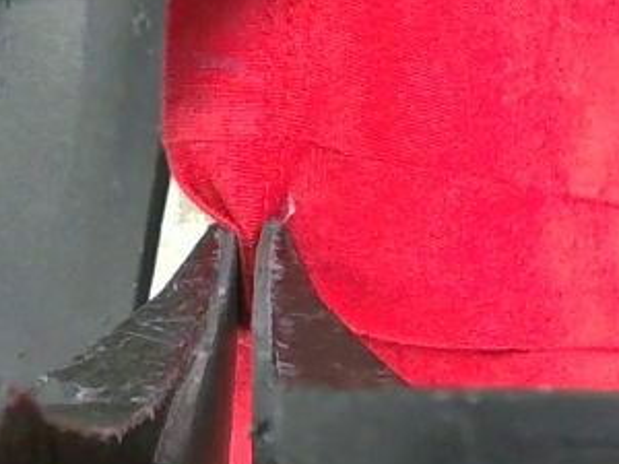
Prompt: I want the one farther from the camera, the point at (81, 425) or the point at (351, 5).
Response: point at (351, 5)

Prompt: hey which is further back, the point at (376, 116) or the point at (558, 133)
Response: point at (558, 133)

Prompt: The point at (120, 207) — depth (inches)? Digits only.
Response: 9.8

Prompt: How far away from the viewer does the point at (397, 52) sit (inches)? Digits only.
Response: 6.2

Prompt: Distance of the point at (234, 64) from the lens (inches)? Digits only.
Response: 5.5

